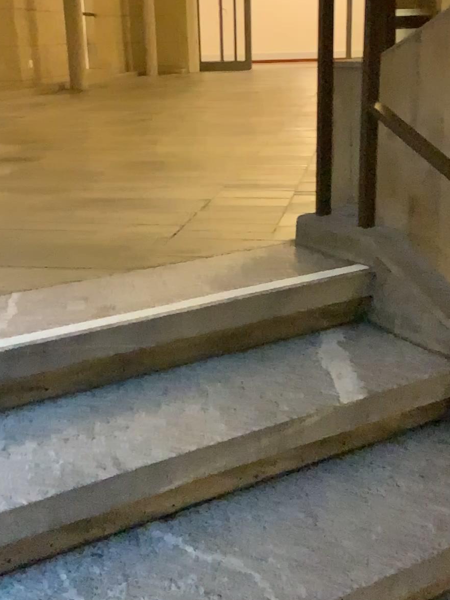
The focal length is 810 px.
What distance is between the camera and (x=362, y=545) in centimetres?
150

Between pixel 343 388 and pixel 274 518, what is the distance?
347 millimetres

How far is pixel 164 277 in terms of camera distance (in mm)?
2065

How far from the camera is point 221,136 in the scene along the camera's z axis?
14.5ft

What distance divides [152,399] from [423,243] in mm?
941

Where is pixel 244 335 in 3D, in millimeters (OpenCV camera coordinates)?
(47, 85, 1972)

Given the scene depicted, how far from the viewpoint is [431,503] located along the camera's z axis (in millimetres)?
1620

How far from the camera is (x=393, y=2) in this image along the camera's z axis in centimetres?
201

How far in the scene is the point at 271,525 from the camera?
5.13ft

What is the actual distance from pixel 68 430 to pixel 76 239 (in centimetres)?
96

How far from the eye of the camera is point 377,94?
210 centimetres

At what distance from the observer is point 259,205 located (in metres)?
2.83

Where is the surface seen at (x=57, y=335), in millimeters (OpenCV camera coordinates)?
(-352, 73, 1717)

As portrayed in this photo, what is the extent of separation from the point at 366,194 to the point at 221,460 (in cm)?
95

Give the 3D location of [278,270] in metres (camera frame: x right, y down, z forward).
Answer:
(0.14, -0.08, 2.10)

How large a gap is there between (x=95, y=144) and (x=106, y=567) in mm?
3225

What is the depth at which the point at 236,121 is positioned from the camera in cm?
491
